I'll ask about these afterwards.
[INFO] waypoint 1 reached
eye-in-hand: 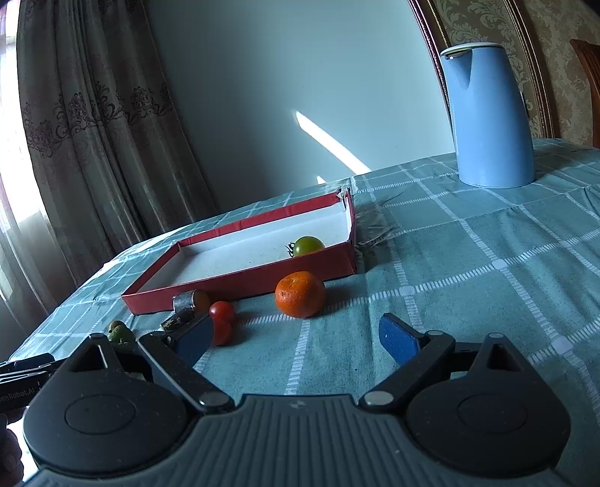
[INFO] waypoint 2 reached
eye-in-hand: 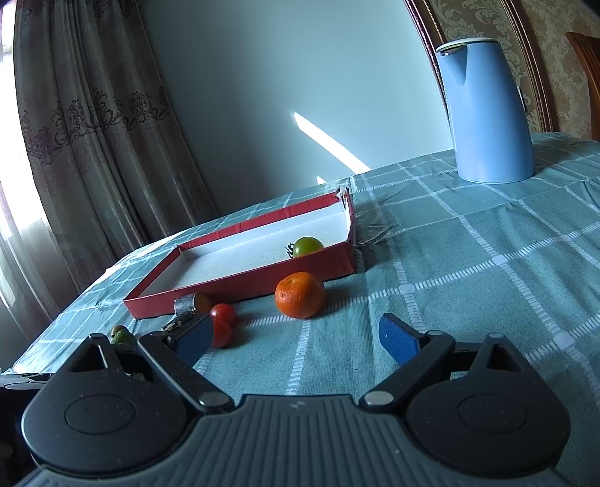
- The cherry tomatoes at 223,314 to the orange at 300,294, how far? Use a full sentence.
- From the cherry tomatoes at 223,314 to the orange at 300,294 it is 8.0 centimetres.
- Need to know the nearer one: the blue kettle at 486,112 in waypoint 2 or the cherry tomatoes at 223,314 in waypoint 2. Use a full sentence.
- Comparing how far the blue kettle at 486,112 in waypoint 2 and the cherry tomatoes at 223,314 in waypoint 2 are from the camera, the nearer is the cherry tomatoes.
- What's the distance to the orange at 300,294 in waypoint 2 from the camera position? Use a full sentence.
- The orange at 300,294 in waypoint 2 appears at a camera distance of 22.8 centimetres.
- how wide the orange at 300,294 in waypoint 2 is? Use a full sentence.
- Side to side, the width of the orange at 300,294 in waypoint 2 is about 4.4 centimetres.
